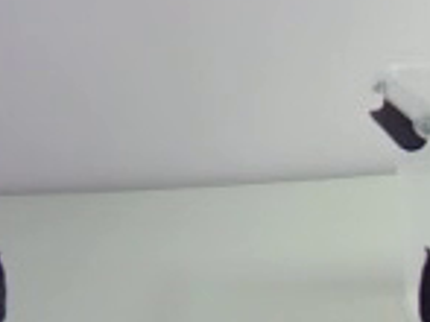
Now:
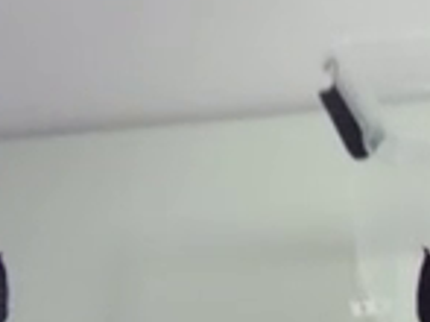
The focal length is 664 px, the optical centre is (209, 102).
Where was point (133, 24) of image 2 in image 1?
[185, 82]
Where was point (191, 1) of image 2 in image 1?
[242, 61]
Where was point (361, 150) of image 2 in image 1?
[412, 140]
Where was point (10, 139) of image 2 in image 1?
[57, 192]
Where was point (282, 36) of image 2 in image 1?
[330, 98]
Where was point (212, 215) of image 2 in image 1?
[259, 256]
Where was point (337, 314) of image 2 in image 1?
out of view
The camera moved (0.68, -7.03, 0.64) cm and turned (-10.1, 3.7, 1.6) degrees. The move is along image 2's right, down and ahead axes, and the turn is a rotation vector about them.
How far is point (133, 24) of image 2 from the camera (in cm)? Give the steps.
Match in image 1: (185, 82)
Lens distortion: small
Without the rotation = (185, 82) rotated by (10.1, -3.7, -1.6) degrees = (139, -36)
Parallax in y = -36 − 24 = -60 px
Pixels from centre = -36 − 102 = -138 px
Depth = (focal length × move down − pixels from centre × move ahead) ÷ parallax = (664 × (-7.03) − (-138) × 0.64) ÷ (-60) = (-4667.92 − (-88.32)) ÷ (-60) = -4579.6 ÷ (-60) = 76.3 cm
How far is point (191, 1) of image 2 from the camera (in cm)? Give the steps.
Match in image 1: (242, 61)
Lens distortion: small
Without the rotation = (242, 61) rotated by (10.1, -3.7, -1.6) degrees = (196, -59)
Parallax in y = -59 − 1 = -60 px
Pixels from centre = -59 − 102 = -161 px
Depth = (focal length × move down − pixels from centre × move ahead) ÷ parallax = (664 × (-7.03) − (-161) × 0.64) ÷ (-60) = (-4667.92 − (-103.04)) ÷ (-60) = -4564.88 ÷ (-60) = 76.1 cm
